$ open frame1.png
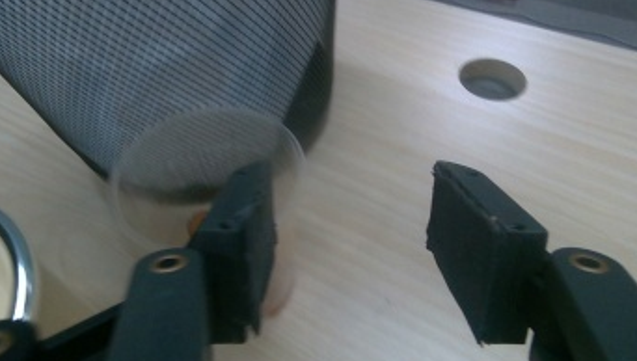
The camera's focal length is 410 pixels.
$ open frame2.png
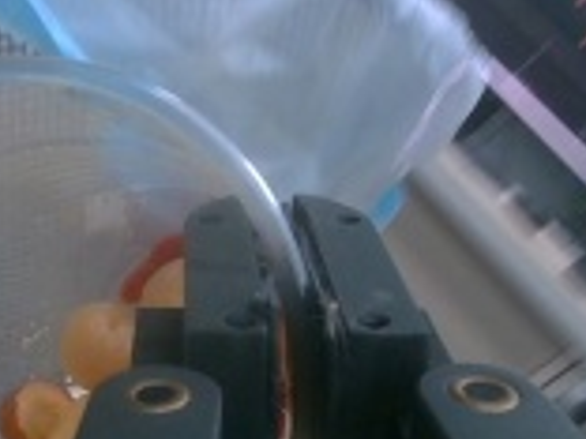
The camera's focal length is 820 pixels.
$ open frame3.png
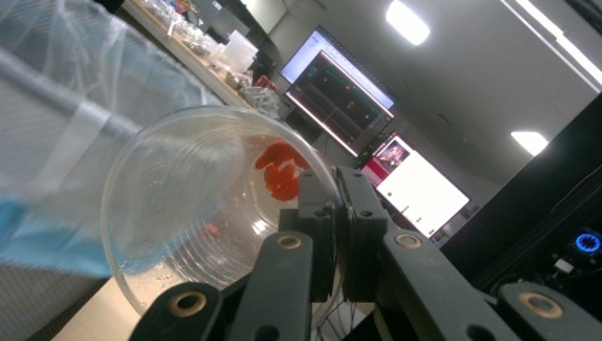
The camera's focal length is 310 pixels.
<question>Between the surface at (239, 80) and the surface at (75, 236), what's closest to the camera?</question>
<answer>surface at (75, 236)</answer>
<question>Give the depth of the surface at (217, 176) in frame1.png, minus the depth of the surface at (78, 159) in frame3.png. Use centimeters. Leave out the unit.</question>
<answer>9.2</answer>
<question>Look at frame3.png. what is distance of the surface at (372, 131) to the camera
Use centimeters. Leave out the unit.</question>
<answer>179.9</answer>
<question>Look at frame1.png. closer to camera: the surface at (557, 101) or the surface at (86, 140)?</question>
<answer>surface at (86, 140)</answer>
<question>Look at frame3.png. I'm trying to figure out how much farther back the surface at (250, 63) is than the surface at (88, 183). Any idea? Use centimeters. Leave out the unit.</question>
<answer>163.6</answer>
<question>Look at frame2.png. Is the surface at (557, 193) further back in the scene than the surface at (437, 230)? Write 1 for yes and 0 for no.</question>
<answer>1</answer>
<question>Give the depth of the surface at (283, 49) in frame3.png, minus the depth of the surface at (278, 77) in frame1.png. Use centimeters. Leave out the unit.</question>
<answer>433.8</answer>
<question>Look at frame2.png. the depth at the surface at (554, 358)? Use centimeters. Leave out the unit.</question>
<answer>156.9</answer>
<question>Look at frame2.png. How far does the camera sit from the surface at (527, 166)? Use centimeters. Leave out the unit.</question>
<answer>187.9</answer>
